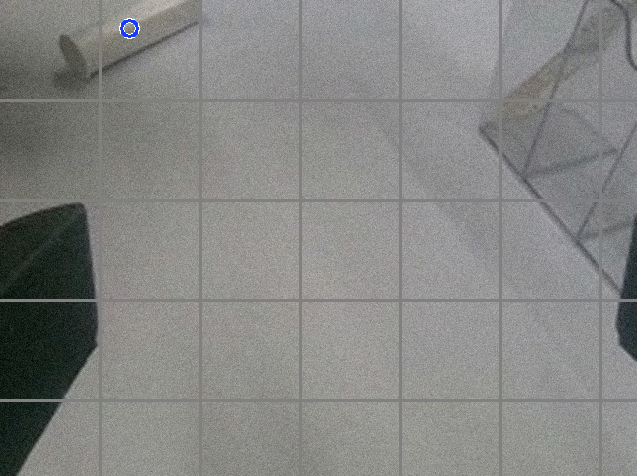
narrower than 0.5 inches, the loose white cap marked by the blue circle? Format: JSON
{"estimate": false}
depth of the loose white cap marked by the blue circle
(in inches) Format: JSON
{"estimate_in": 13.7}
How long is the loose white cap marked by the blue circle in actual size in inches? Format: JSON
{"estimate_in": 3.5}
